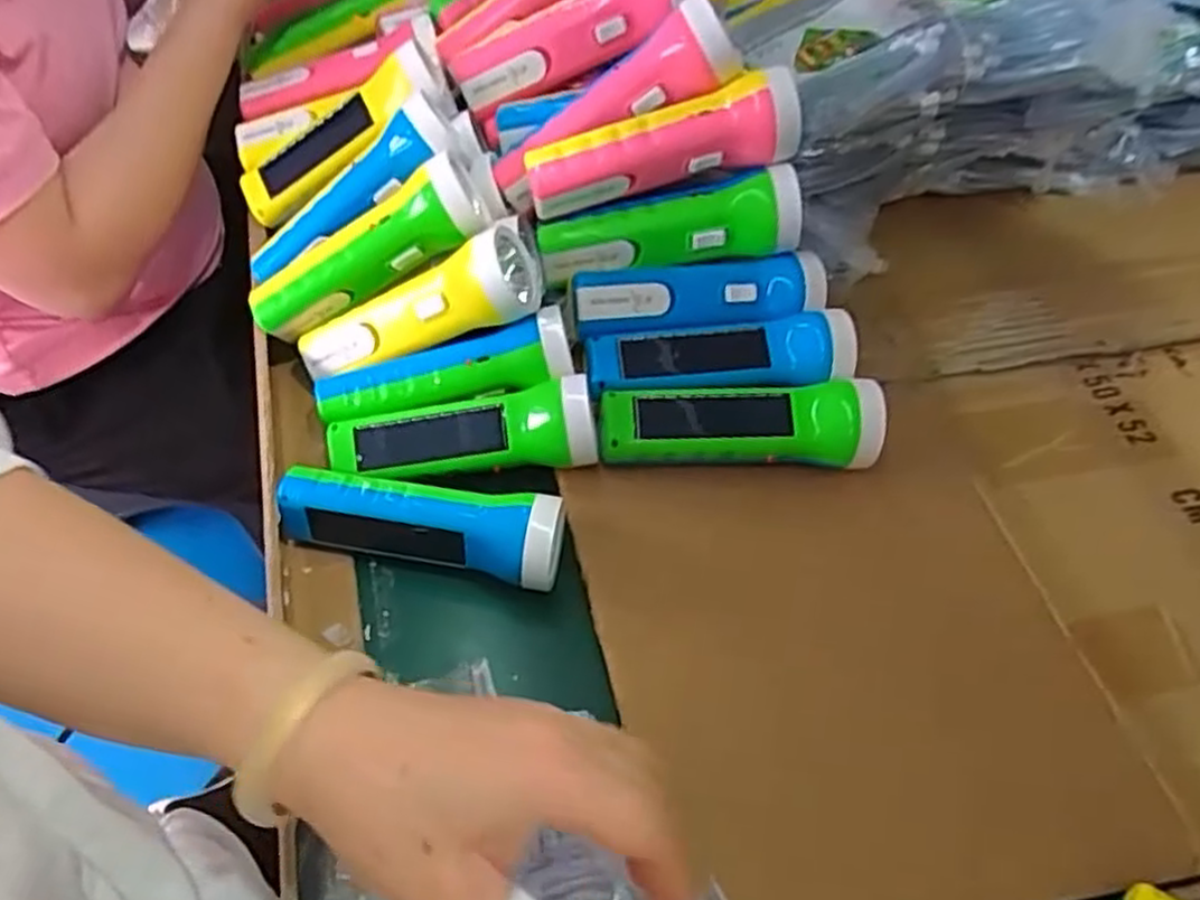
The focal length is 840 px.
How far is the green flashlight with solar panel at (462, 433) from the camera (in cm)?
50.8
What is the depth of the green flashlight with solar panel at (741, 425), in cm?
51.0
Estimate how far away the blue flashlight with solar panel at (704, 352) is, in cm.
53.1
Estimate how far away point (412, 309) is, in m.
0.510
